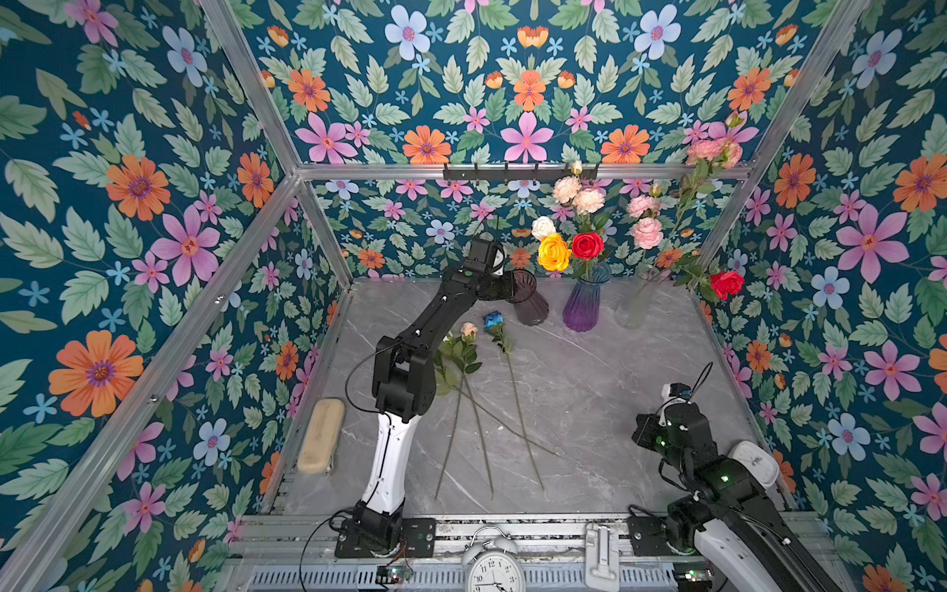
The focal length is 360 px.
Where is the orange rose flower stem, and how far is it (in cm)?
(554, 253), 70.0 cm
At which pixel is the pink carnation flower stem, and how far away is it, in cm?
(647, 229), 87.4 cm
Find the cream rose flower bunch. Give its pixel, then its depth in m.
(571, 190), 0.880 m
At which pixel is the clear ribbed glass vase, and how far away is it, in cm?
(640, 300), 102.7 cm
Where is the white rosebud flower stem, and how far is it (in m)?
(542, 226), 0.745 m
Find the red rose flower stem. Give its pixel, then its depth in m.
(717, 287), 0.716 m
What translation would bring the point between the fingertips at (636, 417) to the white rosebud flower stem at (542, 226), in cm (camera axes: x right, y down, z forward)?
-22.4, -41.6, -7.9
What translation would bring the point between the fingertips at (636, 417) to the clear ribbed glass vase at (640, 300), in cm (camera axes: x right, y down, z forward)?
8.7, -27.3, 20.3
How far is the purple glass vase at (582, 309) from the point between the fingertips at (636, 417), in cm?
32.6
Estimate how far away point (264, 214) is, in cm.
82.8
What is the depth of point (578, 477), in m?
0.834
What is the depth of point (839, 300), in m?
0.729
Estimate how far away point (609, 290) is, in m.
1.208
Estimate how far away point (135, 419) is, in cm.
52.8
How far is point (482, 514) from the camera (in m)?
0.781
